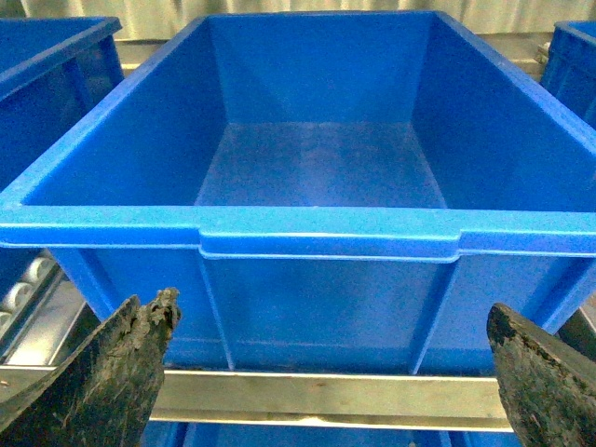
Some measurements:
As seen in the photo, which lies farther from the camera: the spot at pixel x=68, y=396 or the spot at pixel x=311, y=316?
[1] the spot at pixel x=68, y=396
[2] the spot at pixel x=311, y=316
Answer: [2] the spot at pixel x=311, y=316
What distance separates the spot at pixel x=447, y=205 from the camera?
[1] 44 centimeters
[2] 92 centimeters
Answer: [1] 44 centimeters
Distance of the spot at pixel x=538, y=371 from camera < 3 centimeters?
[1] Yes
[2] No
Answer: [2] No
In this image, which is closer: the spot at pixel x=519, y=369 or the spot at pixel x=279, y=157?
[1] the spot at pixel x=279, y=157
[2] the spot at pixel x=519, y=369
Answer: [2] the spot at pixel x=519, y=369
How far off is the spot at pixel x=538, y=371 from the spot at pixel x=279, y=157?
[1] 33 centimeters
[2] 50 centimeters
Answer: [2] 50 centimeters
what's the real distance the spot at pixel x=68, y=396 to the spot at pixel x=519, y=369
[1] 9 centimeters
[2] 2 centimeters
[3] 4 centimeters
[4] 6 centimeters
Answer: [1] 9 centimeters
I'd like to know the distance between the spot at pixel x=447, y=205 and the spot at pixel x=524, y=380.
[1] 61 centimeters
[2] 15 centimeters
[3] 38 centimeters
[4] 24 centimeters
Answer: [3] 38 centimeters
